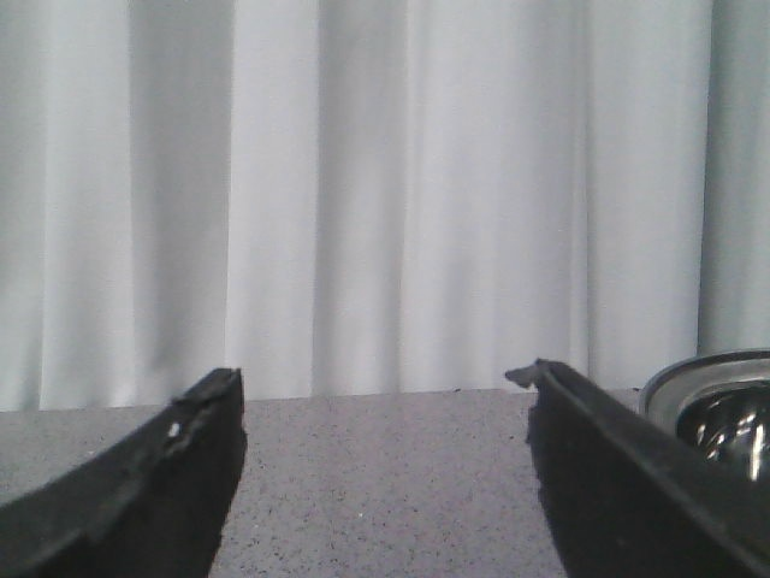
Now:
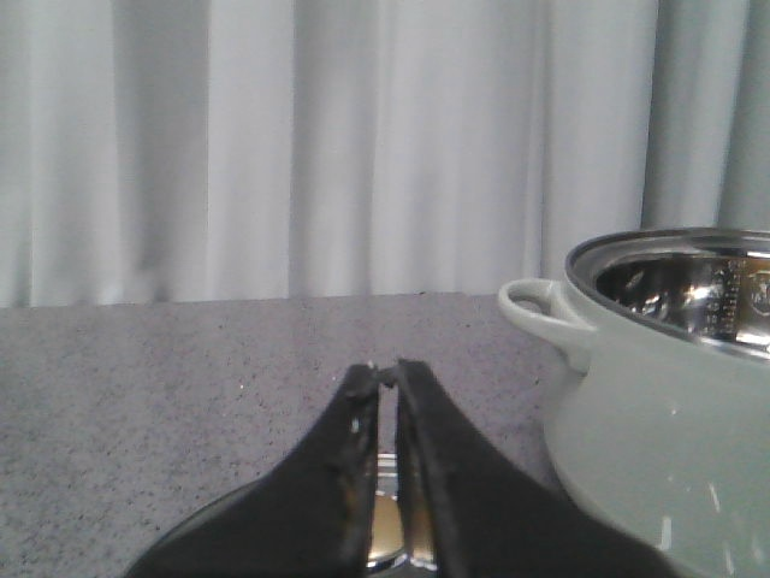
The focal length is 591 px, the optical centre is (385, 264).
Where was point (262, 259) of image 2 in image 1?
[284, 356]
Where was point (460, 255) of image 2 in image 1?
[499, 350]
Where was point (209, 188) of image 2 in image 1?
[229, 282]
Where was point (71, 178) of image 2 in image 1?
[84, 275]
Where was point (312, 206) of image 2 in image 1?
[337, 298]
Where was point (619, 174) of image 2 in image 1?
[674, 261]
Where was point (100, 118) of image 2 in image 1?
[116, 213]
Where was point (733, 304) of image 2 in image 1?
out of view
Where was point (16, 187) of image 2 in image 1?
[28, 283]
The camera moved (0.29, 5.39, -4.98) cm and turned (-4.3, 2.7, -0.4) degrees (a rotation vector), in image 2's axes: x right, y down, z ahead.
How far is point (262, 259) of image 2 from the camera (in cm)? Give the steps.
In image 1: (284, 356)
Lens distortion: small
With the camera's turn undone = (284, 356) rotated by (4.3, -2.7, 0.4) degrees = (256, 311)
Parallax in y = 311 − 259 = 52 px
Pixels from centre = 311 − 264 = 47 px
Depth = (focal length × move down − pixels from centre × move ahead) ÷ parallax = (591 × 5.39 − 47 × (-4.98)) ÷ 52 = (3185.49 − (-234.06)) ÷ 52 = 3419.55 ÷ 52 = 65.8 cm
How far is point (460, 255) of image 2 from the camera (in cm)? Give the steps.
In image 1: (499, 350)
Lens distortion: small
With the camera's turn undone = (499, 350) rotated by (4.3, -2.7, 0.4) degrees = (469, 305)
Parallax in y = 305 − 255 = 50 px
Pixels from centre = 305 − 264 = 41 px
Depth = (focal length × move down − pixels from centre × move ahead) ÷ parallax = (591 × 5.39 − 41 × (-4.98)) ÷ 50 = (3185.49 − (-204.18)) ÷ 50 = 3389.67 ÷ 50 = 67.8 cm
